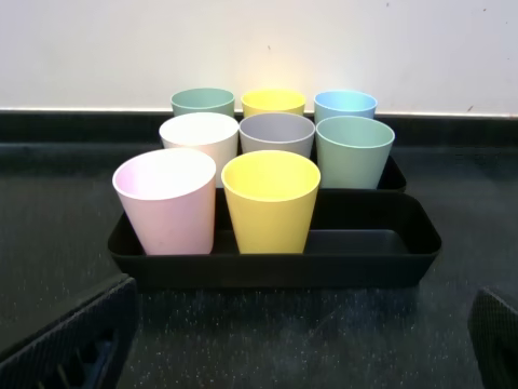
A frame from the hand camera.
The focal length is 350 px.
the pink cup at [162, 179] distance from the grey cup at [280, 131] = 140 millimetres.
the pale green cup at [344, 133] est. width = 64 millimetres.
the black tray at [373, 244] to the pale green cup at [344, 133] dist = 119 millimetres.
